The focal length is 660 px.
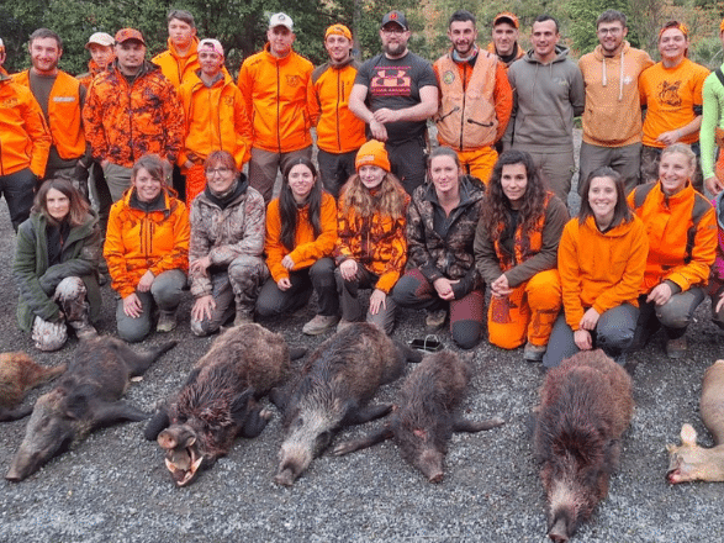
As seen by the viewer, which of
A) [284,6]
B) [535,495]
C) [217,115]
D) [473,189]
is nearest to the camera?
[535,495]

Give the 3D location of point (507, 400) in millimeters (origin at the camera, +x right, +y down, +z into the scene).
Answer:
(1078, 954, 4835)

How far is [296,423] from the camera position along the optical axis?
4.44 metres

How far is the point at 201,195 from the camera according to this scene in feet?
20.4

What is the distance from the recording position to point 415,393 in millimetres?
4587

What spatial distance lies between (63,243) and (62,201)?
0.40 meters

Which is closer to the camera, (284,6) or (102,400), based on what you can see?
(102,400)

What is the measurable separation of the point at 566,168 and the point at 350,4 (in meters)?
14.6

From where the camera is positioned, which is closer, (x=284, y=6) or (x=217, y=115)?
(x=217, y=115)

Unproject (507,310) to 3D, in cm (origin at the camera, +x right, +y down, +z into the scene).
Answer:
(125, 33, 560)

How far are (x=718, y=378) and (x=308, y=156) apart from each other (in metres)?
4.58

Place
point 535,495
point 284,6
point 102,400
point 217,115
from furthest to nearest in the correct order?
point 284,6
point 217,115
point 102,400
point 535,495

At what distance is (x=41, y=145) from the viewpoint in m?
6.79

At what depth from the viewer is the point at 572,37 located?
2306cm

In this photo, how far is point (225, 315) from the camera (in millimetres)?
6211

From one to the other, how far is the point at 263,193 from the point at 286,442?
3828 millimetres

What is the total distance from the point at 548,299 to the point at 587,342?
18.6 inches

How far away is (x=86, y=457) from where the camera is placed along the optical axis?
172 inches

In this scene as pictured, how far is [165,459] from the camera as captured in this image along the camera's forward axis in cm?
416

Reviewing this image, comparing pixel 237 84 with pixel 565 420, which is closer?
pixel 565 420

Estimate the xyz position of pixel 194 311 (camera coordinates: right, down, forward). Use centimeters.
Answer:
(-155, 37, 612)

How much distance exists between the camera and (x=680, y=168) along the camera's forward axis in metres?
4.98

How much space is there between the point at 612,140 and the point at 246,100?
12.9 ft
